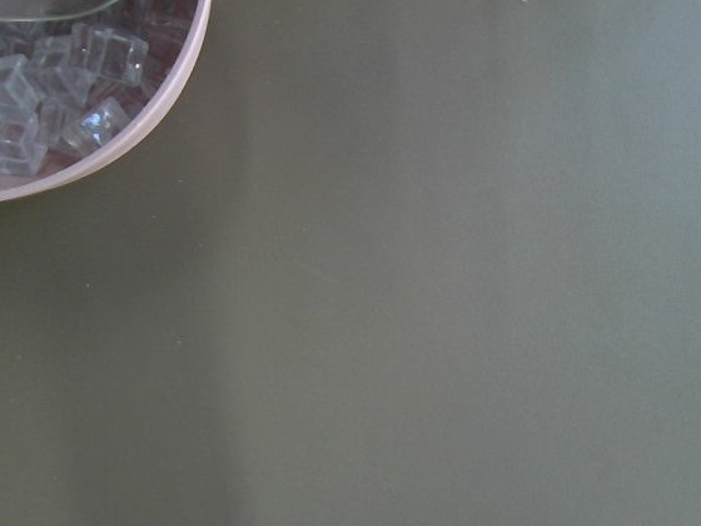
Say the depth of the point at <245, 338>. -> Depth: 31.9 cm.
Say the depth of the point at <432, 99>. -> Depth: 32.1 cm.
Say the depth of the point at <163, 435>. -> Depth: 31.8 cm.
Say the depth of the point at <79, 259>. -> Depth: 31.1 cm.
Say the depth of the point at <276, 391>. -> Depth: 32.2 cm.
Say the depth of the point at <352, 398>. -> Depth: 32.5 cm.
